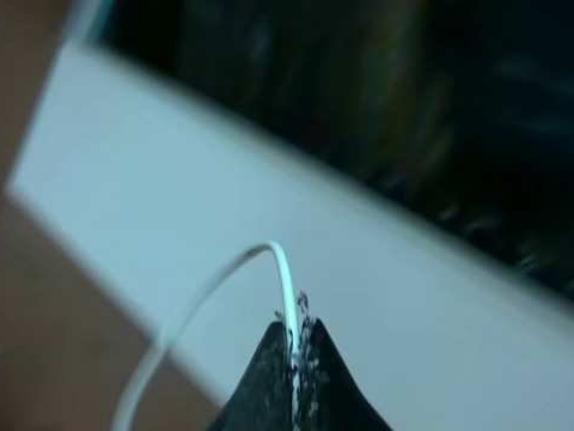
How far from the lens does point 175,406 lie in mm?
514

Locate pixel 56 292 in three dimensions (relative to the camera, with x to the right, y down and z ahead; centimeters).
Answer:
(-35.8, 12.0, 60.2)

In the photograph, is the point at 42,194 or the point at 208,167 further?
the point at 42,194

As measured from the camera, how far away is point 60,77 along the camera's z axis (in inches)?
33.97

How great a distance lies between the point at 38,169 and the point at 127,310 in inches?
18.30

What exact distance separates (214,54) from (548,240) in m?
0.651

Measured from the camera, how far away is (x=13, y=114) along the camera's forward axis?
2.712 ft

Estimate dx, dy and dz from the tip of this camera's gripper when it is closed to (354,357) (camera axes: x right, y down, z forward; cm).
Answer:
(9.0, 15.4, 42.2)

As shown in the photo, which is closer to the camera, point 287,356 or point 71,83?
point 287,356

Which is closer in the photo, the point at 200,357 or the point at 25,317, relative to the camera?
the point at 25,317

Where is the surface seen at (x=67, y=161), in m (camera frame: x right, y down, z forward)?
(-0.472, -0.117, 0.832)

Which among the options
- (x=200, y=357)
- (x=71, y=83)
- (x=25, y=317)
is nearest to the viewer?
(x=25, y=317)

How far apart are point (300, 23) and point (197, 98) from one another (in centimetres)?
22.7

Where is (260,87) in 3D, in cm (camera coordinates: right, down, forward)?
(-4.9, -23.4, 71.0)

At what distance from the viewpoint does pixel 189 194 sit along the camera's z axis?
666 millimetres

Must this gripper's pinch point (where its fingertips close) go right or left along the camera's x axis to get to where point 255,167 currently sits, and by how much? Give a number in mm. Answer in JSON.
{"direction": "left", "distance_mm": 49}

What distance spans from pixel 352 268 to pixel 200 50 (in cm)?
54.4

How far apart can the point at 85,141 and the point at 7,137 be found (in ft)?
0.607

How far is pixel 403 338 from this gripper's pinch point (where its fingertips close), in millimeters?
437

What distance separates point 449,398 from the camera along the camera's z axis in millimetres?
461

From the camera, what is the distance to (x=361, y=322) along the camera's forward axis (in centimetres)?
51.5

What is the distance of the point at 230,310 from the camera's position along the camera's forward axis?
61.4 centimetres

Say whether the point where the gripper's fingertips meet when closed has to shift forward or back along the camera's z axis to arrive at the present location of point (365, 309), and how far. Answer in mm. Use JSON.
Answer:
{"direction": "forward", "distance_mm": 418}

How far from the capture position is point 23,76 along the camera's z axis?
81.7cm

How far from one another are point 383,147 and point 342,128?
0.249 ft

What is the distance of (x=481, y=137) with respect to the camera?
543 millimetres

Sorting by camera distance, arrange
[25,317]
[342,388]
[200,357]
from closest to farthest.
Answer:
[342,388], [25,317], [200,357]
